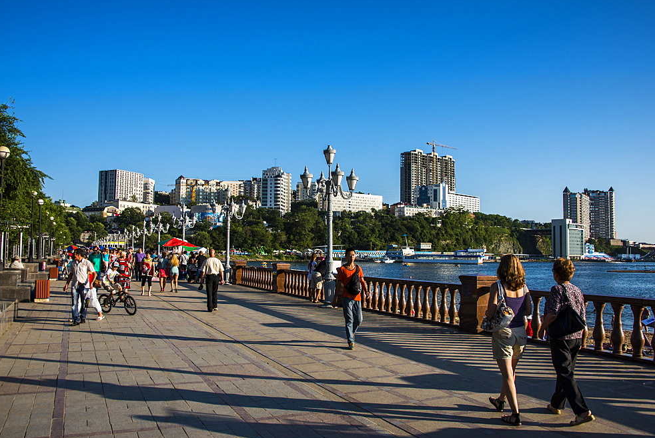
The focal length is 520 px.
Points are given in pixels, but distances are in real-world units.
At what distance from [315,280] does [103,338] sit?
302 inches

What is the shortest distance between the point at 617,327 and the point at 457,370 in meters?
2.62

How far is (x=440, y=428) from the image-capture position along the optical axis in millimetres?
4850

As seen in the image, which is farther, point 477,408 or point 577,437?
point 477,408

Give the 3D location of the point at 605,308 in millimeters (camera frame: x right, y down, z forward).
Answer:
(16567, 5321, 31142)

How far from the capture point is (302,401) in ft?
18.6

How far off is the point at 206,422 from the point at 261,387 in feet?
4.51

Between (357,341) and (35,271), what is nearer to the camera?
(357,341)

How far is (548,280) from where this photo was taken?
6617 cm

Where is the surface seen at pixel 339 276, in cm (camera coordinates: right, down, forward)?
(21, 95, 870)

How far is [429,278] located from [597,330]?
66.6 m

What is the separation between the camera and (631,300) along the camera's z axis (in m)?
7.41

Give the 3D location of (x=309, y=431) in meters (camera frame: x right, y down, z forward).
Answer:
(-0.16, 1.92, 4.73)

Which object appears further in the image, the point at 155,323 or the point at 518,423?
the point at 155,323

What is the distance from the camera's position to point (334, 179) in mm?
16425

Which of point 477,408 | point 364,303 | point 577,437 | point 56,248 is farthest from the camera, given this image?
point 56,248

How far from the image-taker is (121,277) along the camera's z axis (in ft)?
45.8

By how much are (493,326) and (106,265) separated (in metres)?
12.3

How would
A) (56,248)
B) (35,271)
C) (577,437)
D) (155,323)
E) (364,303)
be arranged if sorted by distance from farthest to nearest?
1. (56,248)
2. (35,271)
3. (364,303)
4. (155,323)
5. (577,437)

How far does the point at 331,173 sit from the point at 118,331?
8257 mm

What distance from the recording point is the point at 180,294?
20039mm

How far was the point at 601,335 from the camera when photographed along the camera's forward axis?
7.99m

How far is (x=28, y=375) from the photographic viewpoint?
6.91m
